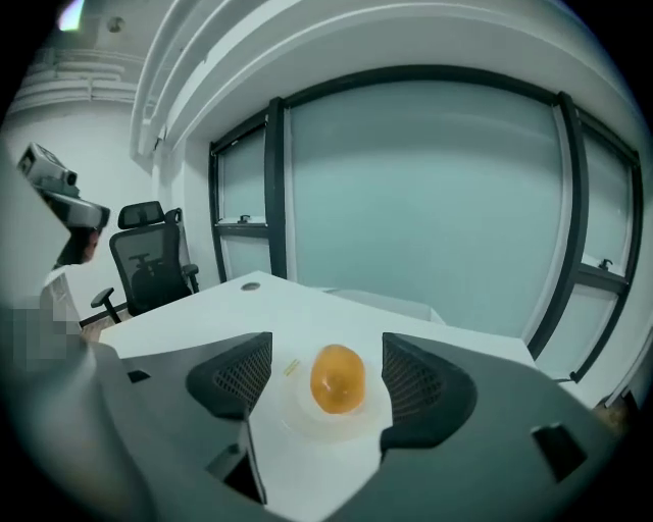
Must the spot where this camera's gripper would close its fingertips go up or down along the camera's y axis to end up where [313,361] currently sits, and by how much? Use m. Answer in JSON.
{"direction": "down", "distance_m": 0.133}

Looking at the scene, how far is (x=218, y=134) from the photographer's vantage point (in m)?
1.015

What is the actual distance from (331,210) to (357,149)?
0.360 meters

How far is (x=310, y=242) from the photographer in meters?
0.977

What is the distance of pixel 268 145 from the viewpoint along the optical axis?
81.4 centimetres

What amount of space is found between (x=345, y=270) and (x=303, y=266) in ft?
1.018

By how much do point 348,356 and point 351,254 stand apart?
2.300ft

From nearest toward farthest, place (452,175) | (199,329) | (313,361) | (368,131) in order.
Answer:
1. (313,361)
2. (199,329)
3. (452,175)
4. (368,131)

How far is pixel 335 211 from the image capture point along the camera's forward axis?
0.845m

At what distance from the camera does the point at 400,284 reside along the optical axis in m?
0.771

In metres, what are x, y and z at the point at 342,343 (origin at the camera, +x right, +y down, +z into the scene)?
(0.034, 0.175, 0.293)

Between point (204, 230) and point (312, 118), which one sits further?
point (204, 230)

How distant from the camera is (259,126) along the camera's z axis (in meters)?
0.854

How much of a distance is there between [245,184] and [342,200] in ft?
2.896

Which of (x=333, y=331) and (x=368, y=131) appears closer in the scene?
(x=333, y=331)

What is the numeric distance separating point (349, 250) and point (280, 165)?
27.16 inches

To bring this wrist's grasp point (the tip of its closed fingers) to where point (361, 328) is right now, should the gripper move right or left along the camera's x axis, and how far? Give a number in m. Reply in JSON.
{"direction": "right", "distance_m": 0.091}

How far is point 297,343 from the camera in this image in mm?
291

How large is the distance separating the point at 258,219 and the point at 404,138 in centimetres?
109.7

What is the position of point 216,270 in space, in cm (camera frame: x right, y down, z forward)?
(-120.0, 13.6, 149.6)

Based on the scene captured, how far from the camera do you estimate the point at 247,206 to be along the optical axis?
46.58 inches

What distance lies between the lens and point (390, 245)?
0.746m

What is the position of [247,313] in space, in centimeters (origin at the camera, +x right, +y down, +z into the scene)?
(-20.9, 14.8, 37.5)

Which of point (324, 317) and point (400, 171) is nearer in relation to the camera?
point (324, 317)

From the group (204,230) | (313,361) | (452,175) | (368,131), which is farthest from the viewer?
(204,230)

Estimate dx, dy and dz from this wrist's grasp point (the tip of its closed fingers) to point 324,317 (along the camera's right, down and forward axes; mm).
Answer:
(5, 97, 269)

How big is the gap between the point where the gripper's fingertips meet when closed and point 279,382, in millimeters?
189
